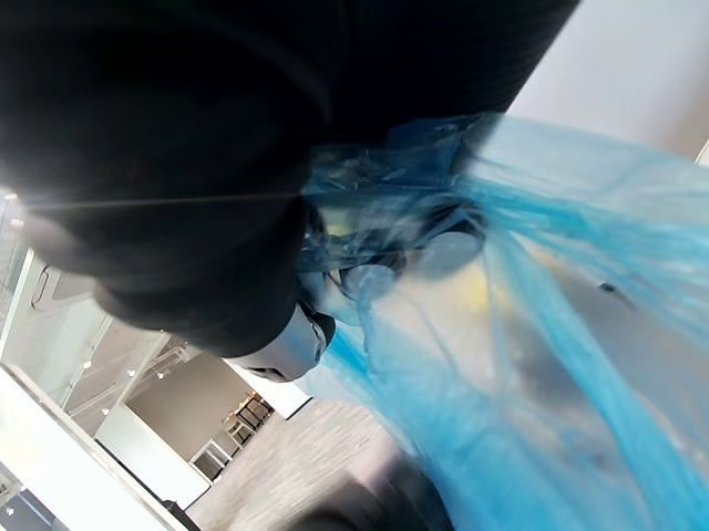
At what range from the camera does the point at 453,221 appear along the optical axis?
10.5 centimetres

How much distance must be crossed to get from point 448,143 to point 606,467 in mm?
135

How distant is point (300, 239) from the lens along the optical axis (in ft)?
0.245

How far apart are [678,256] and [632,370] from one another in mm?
59

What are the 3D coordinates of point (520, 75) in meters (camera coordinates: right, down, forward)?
(0.035, -0.040, 0.066)

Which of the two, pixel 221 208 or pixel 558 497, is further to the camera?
pixel 558 497

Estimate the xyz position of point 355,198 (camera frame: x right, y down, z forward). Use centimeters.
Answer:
(0.2, -2.0, 8.3)

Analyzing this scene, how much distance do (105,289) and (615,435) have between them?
171 mm

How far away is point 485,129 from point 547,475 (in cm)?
11.9

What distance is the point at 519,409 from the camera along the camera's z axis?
12.9 centimetres

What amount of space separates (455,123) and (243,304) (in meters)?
0.059

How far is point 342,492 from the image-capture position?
0.076 m

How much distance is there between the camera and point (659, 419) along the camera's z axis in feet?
0.416

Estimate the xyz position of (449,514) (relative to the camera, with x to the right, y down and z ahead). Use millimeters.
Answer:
(29, 67, 94)

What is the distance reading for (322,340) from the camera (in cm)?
11.2

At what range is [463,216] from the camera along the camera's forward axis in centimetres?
10.5

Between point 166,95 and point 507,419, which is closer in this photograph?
point 166,95

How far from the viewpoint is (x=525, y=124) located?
5.57 inches

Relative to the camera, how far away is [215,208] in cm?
5.6

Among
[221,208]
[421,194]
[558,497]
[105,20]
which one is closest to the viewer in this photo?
[105,20]

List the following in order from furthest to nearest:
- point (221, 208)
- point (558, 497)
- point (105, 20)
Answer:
point (558, 497), point (221, 208), point (105, 20)

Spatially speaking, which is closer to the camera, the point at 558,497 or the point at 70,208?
the point at 70,208

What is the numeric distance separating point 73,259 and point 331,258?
0.061 meters
